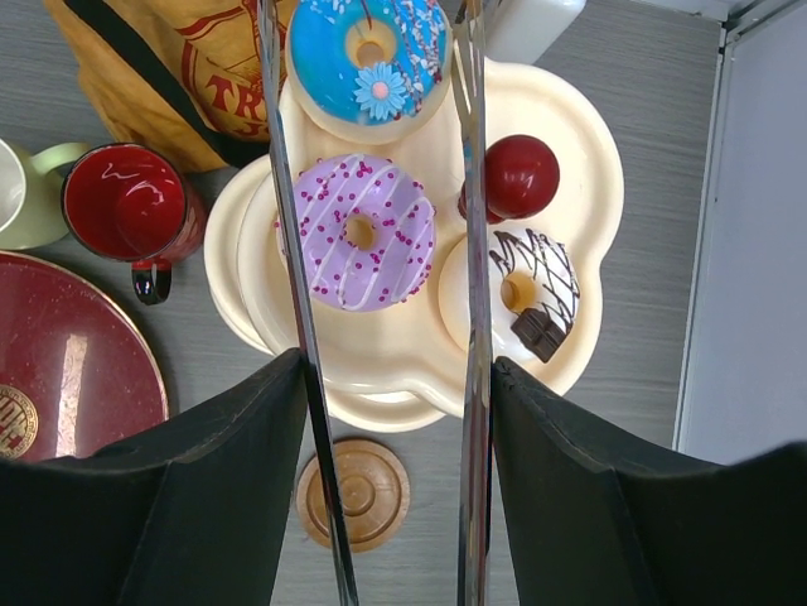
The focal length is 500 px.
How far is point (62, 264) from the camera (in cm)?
43.1
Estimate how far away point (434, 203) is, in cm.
22.3
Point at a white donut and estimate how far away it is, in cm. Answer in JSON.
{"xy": [534, 278], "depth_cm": 22.5}
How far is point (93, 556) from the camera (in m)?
0.05
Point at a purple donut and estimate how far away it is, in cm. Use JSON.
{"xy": [366, 217], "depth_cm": 20.7}
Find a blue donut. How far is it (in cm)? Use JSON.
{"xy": [382, 94], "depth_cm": 20.1}
